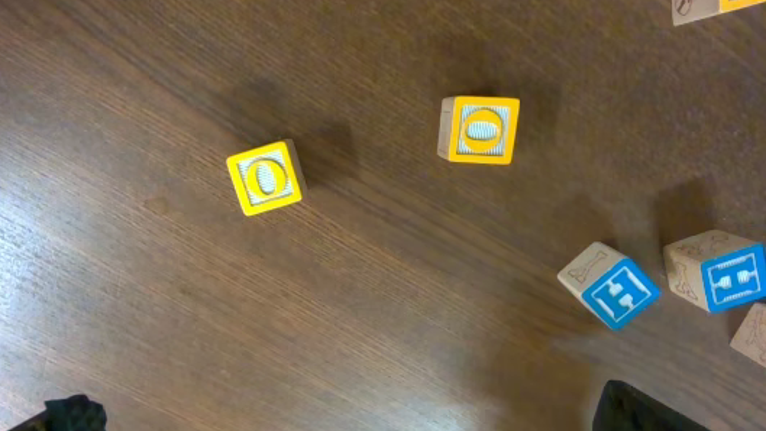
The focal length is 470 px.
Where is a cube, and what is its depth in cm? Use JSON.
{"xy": [603, 276], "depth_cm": 23.8}
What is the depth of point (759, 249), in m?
0.230
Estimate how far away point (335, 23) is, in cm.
23.8
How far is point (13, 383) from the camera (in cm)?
30.4
